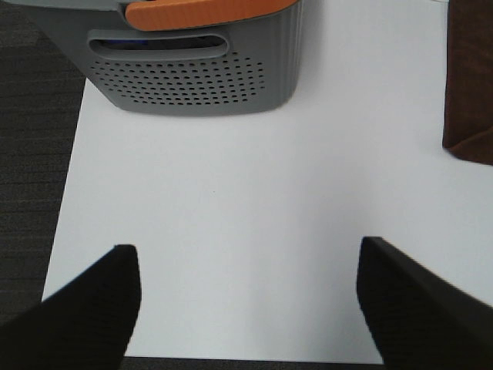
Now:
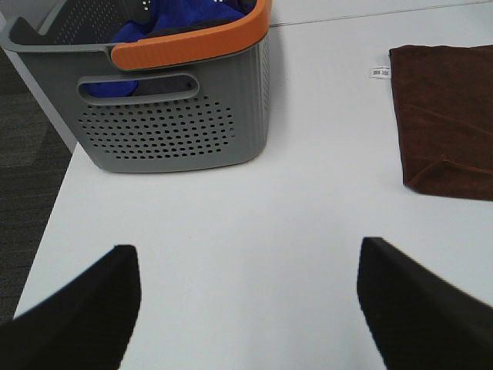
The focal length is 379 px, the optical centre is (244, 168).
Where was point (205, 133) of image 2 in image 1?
[231, 85]
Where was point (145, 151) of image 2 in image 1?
[165, 98]
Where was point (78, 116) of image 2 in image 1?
[90, 64]
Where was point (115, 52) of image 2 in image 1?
[130, 12]
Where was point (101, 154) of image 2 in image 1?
[117, 97]
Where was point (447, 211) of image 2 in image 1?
[484, 182]
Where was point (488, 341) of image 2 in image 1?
on the gripper
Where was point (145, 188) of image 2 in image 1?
[166, 132]
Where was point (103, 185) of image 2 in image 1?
[122, 125]
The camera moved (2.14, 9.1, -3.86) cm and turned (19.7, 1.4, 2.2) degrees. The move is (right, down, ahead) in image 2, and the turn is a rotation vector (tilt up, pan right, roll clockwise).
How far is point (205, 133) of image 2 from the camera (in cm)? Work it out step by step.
In image 1: (231, 85)
Lens distortion: small
With the camera's turn undone = (231, 85) rotated by (-19.7, -1.4, -2.2) degrees = (221, 218)
Disparity in y = 218 − 133 = 85 px
Pixels from centre = 218 − 168 = 50 px
Depth = (focal length × move down − pixels from centre × move ahead) / disparity = (379 × 9.1 − 50 × (-3.86)) / 85 = (3448.9 − (-193)) / 85 = 3641.9 / 85 = 42.8 cm
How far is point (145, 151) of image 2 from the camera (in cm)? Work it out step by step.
In image 1: (165, 98)
Lens distortion: small
With the camera's turn undone = (165, 98) rotated by (-19.7, -1.4, -2.2) degrees = (155, 233)
Disparity in y = 233 − 151 = 82 px
Pixels from centre = 233 − 168 = 65 px
Depth = (focal length × move down − pixels from centre × move ahead) / disparity = (379 × 9.1 − 65 × (-3.86)) / 82 = (3448.9 − (-250.9)) / 82 = 3699.8 / 82 = 45.1 cm
